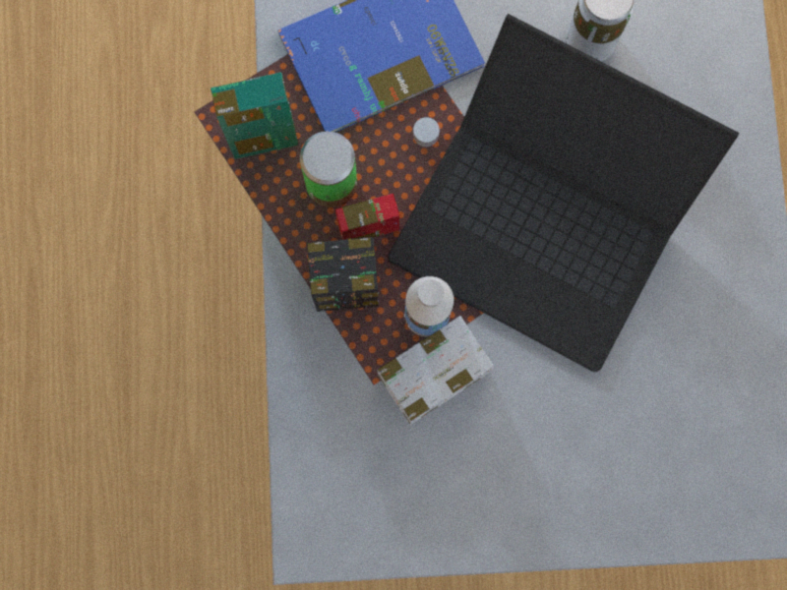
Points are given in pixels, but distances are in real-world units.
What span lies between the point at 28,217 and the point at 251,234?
451mm

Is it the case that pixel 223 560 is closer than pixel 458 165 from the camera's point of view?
No

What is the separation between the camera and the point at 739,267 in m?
1.586

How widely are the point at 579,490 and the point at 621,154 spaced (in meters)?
0.418

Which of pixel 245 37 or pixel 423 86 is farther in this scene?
pixel 245 37

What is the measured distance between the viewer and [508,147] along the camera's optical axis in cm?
159.8

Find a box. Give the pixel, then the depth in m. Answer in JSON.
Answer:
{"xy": [435, 370], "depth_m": 1.497}

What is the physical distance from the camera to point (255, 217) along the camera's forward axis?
8.172 ft

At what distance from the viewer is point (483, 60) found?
1.620m

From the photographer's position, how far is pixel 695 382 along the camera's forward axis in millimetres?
1560

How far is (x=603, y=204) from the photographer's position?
1.588 meters

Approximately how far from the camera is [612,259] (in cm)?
157.5

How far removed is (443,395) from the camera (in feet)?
4.893

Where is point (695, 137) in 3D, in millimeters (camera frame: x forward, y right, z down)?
(1461, 356, -186)

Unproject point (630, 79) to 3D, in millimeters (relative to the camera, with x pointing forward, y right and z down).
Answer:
(1448, 277, -253)

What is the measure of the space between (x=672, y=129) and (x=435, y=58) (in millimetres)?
335

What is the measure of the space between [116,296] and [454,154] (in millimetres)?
1084

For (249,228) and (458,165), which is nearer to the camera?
(458,165)
